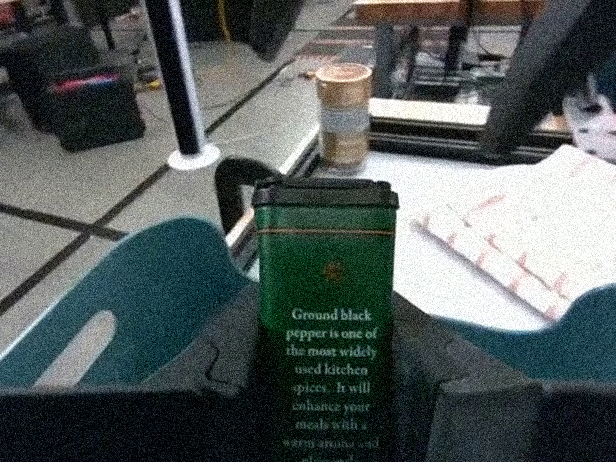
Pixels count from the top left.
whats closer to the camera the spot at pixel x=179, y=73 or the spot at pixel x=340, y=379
The spot at pixel x=340, y=379.
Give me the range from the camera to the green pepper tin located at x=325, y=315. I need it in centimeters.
About 8 cm.
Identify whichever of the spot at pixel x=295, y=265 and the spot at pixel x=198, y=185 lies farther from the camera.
The spot at pixel x=198, y=185.
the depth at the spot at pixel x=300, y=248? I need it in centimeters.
About 8 cm.
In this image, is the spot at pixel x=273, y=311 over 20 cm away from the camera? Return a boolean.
False
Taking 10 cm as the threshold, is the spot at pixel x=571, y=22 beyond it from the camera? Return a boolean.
False
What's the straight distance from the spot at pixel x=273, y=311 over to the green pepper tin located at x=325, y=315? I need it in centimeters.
About 1 cm.
